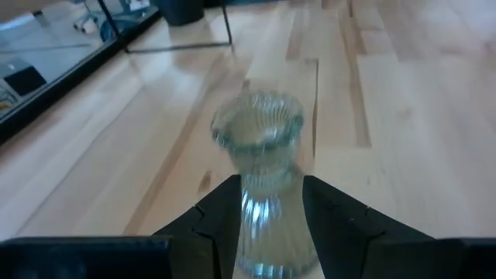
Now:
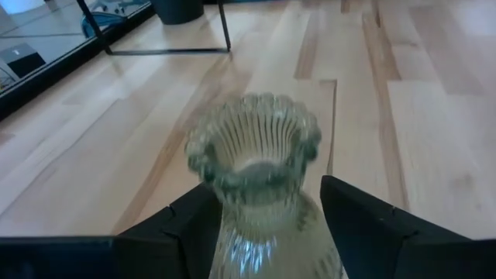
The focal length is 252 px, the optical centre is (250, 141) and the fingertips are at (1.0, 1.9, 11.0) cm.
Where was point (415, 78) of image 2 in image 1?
[378, 53]
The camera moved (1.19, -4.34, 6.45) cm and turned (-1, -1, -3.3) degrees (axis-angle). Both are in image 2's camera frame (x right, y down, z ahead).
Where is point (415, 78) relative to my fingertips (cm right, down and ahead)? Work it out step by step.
In image 1: (378, 53)
Lens distortion: small
Without the rotation = (378, 53) rotated by (1, 1, 3.3) degrees = (389, 55)
Shift in x = 389 - 415 = -26 px
Pixels from centre = 389 - 250 = 139 px
Depth = (focal length · move right - pixels from centre · move ahead) / shift = (252 · 1.19 - 139 · 6.45) / (-26) = (299.88 - 896.55) / (-26) = -596.67 / (-26) = 22.9 cm
Right of the camera ≈ 15.2 cm
Down from the camera ≈ -5.9 cm
Offset = (right, down, depth) - fingertips = (15.2, -5.9, 22.9) - (1.0, 1.9, 11.0) = (14.2, -7.8, 11.9) cm
Between the fingers? no
